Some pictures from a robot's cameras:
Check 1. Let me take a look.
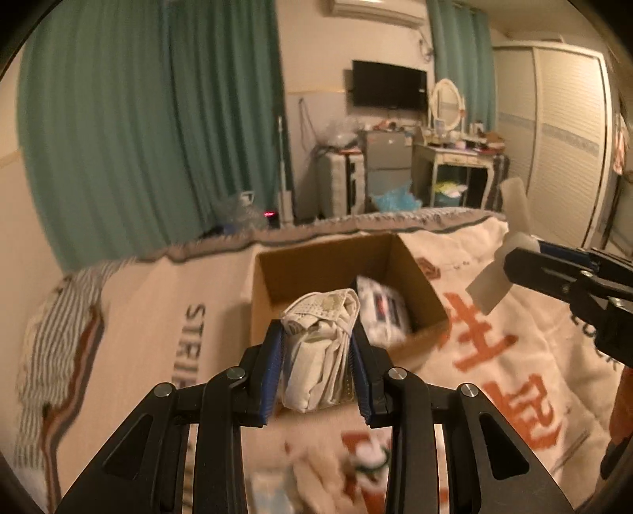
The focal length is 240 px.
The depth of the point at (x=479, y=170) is 185.9cm.
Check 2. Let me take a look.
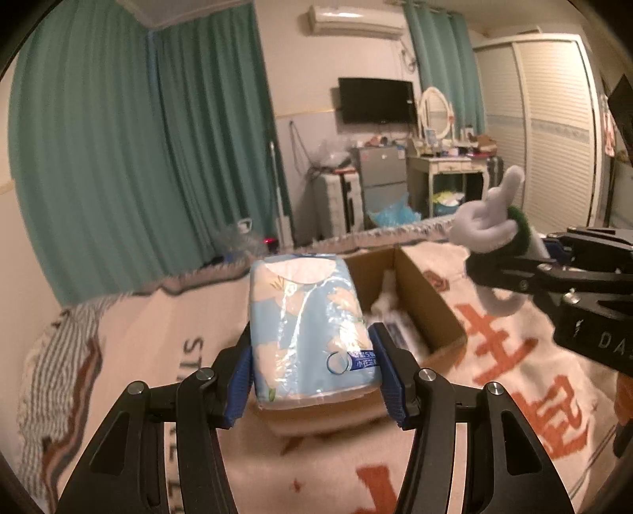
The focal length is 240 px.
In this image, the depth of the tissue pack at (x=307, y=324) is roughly 9.9cm.
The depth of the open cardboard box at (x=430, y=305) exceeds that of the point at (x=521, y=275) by 18.4cm.
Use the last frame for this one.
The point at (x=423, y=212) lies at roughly 198.4cm from the camera.
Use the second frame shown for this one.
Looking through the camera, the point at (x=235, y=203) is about 201.8cm away.
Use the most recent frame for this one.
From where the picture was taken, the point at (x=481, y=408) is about 5.7cm away.
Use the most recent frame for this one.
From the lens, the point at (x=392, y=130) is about 186.3cm away.
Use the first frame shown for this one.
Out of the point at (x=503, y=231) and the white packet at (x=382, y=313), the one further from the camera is the point at (x=503, y=231).
